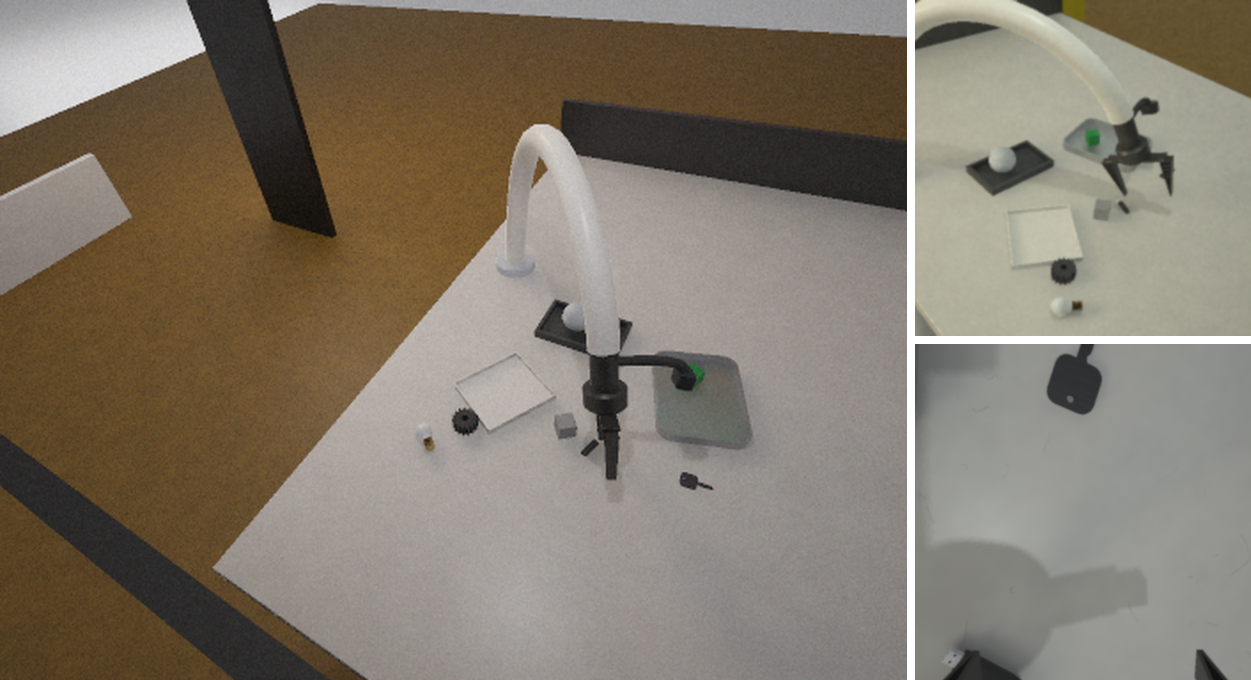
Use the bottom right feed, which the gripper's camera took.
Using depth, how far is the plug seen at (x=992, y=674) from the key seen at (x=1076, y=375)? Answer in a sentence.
Measured point to point, the plug seen at (x=992, y=674) and the key seen at (x=1076, y=375) are 15.4cm apart.
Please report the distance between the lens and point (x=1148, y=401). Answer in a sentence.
Along the camera's viewing axis, point (x=1148, y=401) is 18.1cm out.
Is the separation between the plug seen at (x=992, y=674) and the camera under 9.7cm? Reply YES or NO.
NO
